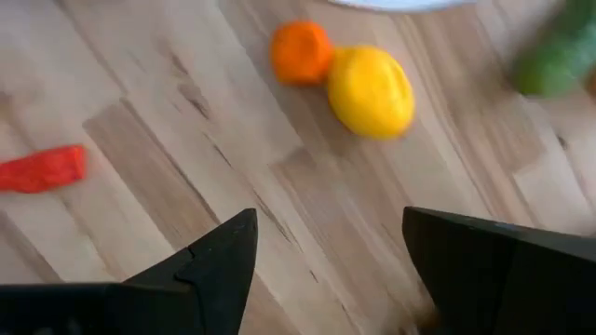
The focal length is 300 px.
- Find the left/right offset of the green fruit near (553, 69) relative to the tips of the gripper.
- Right: 0.157m
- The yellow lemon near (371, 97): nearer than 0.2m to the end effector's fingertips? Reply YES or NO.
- YES
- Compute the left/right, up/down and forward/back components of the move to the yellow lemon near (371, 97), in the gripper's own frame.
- Right: 0.031m / up: 0.031m / forward: 0.096m
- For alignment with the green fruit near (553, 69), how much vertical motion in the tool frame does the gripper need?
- Up: 0.047m
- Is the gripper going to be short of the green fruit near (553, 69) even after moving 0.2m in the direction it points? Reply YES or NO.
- NO
